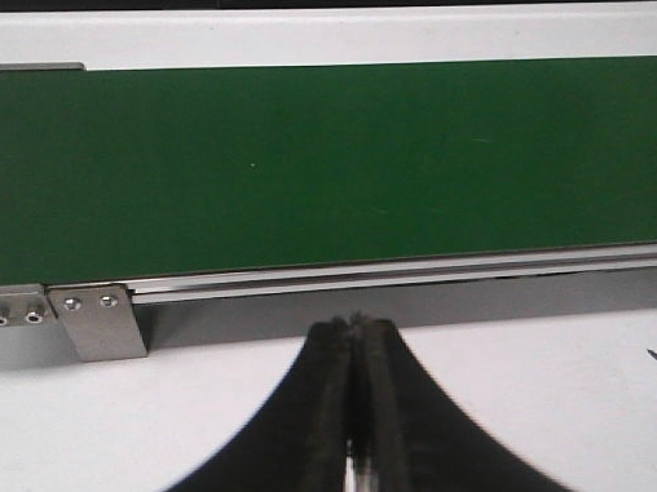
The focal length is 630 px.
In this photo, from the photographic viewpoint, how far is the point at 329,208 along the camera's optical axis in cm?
32.5

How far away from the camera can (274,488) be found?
6.6cm

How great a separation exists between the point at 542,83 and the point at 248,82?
0.601ft

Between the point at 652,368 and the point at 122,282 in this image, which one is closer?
the point at 122,282

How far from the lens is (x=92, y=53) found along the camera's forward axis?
49.0 cm

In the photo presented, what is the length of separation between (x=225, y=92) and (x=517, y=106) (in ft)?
0.576

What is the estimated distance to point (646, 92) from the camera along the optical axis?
0.393m

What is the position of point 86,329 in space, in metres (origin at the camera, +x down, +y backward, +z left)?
(0.040, -0.315, 0.117)

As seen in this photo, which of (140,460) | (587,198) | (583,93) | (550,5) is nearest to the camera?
(140,460)

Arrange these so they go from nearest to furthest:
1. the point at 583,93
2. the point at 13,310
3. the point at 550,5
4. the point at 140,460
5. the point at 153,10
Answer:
the point at 13,310 → the point at 140,460 → the point at 583,93 → the point at 153,10 → the point at 550,5

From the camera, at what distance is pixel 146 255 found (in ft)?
0.991

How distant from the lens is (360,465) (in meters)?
0.096

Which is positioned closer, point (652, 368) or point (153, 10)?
point (652, 368)

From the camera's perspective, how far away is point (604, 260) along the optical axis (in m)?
0.328

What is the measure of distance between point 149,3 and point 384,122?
281 mm

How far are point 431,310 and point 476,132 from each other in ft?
0.353

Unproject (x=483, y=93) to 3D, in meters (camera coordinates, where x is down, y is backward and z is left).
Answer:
(-0.094, -0.384, -0.095)

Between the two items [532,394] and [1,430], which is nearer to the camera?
[1,430]

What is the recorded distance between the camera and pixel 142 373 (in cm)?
34.1

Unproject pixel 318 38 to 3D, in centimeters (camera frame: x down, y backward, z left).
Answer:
(-17.3, -52.0, 0.8)

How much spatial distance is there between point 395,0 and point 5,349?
16.37 inches

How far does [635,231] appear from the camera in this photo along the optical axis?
324 millimetres

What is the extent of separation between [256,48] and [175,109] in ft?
0.550
